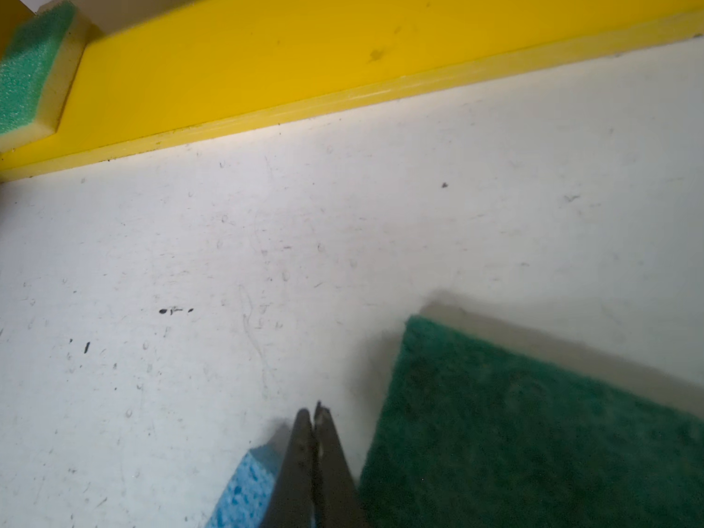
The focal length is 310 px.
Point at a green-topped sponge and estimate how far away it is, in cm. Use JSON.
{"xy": [21, 107], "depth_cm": 22.5}
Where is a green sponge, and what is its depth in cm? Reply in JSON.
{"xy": [509, 441], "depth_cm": 8.5}
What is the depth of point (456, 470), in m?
0.087
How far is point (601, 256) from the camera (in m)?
0.107
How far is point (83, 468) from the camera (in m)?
0.148
